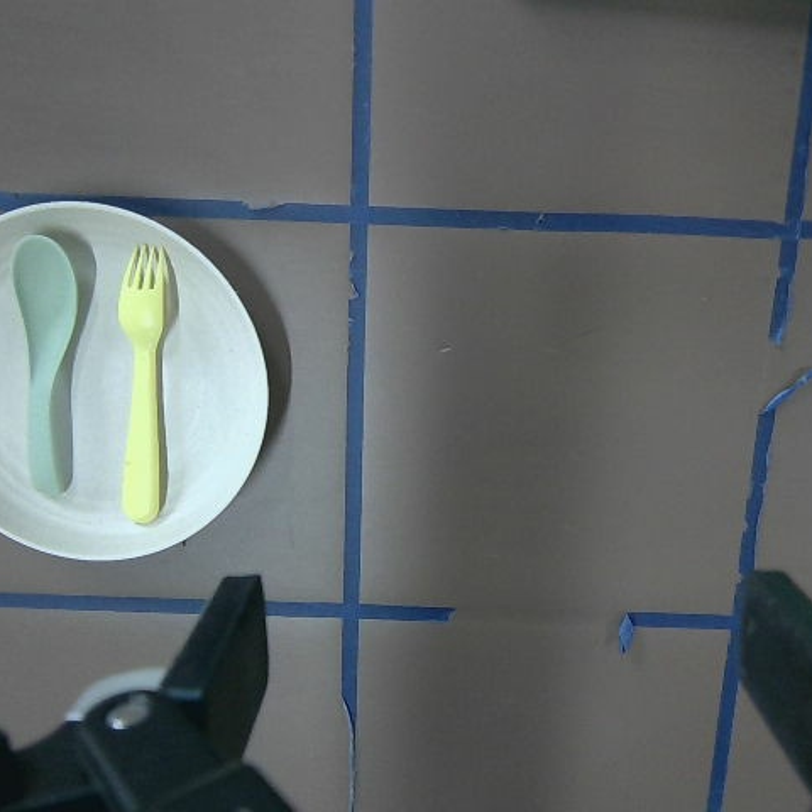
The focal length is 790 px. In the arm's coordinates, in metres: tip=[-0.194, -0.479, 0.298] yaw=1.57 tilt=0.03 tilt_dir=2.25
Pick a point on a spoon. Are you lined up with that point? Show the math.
Spoon: at (44, 279)
Where the gripper would land: (463, 374)
Error right in the image ≈ -0.224 m
Error up in the image ≈ 0.058 m
Image right, in the arm's axes = (cos(yaw), sin(yaw)) = (cos(1.57), sin(1.57)) = (0.001, 1.000)
Image up, in the arm's axes = (-sin(yaw), cos(yaw)) = (-1.000, 0.001)
Move = error right × image right + error up × image up = -0.224 × (0.001, 1.000) + 0.058 × (-1.000, 0.001) = (-0.058, -0.224) m
Goal = tip + move = (-0.194, -0.479) + (-0.058, -0.224) = (-0.252, -0.703) m
Length of the move = √((-0.058)² + (-0.224)²) = 0.231 m
Lined up (within 0.02 m)? 0.231 ≥ 0.02, so no
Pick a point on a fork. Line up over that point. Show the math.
Fork: at (142, 303)
Where the gripper would land: (463, 374)
Error right in the image ≈ -0.172 m
Error up in the image ≈ 0.044 m
Image right, in the arm's axes = (cos(yaw), sin(yaw)) = (cos(1.57), sin(1.57)) = (0.001, 1.000)
Image up, in the arm's axes = (-sin(yaw), cos(yaw)) = (-1.000, 0.001)
Move = error right × image right + error up × image up = -0.172 × (0.001, 1.000) + 0.044 × (-1.000, 0.001) = (-0.044, -0.172) m
Goal = tip + move = (-0.194, -0.479) + (-0.044, -0.172) = (-0.238, -0.651) m
Length of the move = √((-0.044)² + (-0.172)²) = 0.178 m
Lined up already (within 0.02 m)? 0.178 ≥ 0.02, so no
